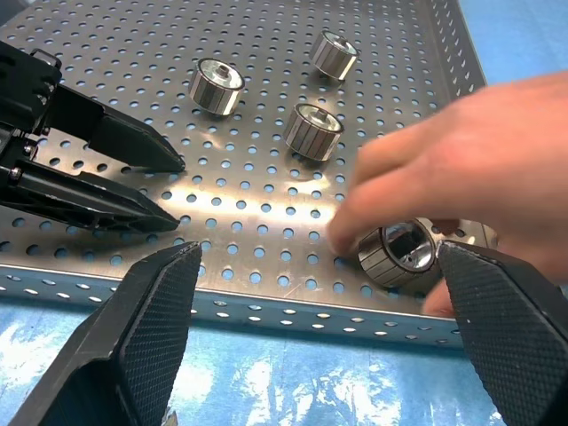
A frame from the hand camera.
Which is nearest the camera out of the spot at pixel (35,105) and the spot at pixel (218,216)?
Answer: It looks like the spot at pixel (35,105) is nearer.
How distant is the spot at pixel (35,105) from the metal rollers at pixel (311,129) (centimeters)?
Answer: Close to 14.2 cm.
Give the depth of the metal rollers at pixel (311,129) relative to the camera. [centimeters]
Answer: The metal rollers at pixel (311,129) sits about 21.6 cm away.
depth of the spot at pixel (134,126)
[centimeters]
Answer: Approximately 19.7 cm.
